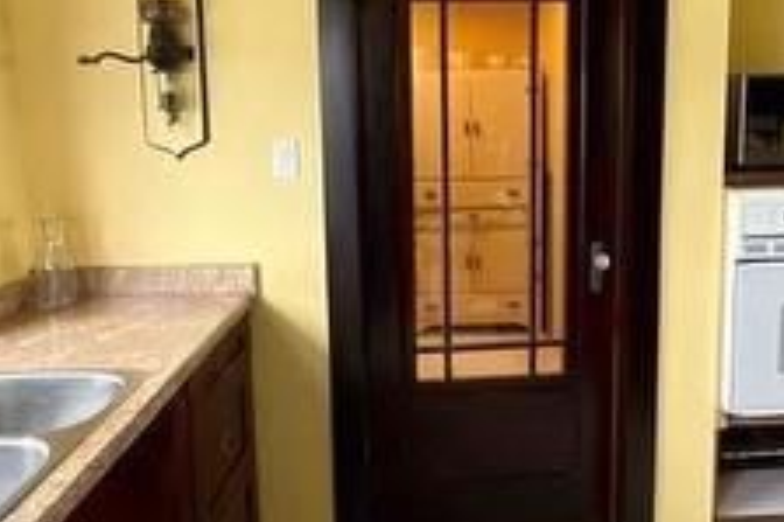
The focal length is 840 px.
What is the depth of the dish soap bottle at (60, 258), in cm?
238.9
